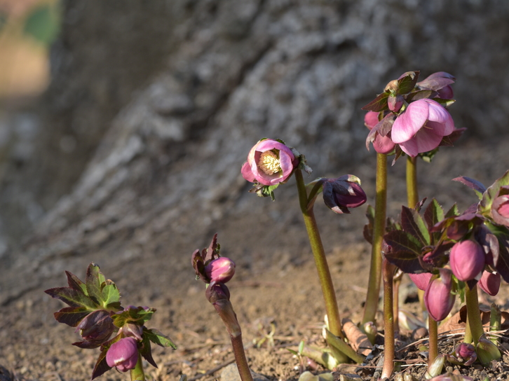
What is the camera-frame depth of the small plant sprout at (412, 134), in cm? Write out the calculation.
Edges: (447, 72), (371, 268)
Actual size across the view ≈ 17.6 cm
Size in the image = √((447 - 371)² + (268 - 72)²) = 210 px
Focal length ≈ 2730 px
Distance = focal length · actual size / size in the image = 2730 · 17.6 / 210 = 228.8 cm
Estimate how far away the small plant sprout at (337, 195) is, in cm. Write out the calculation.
Edges: (258, 141), (361, 359)
Actual size across the view ≈ 20.3 cm
Size in the image = √((361 - 258)² + (359 - 141)²) = 241 px
Distance = focal length · actual size / size in the image = 2730 · 20.3 / 241 = 230.0 cm
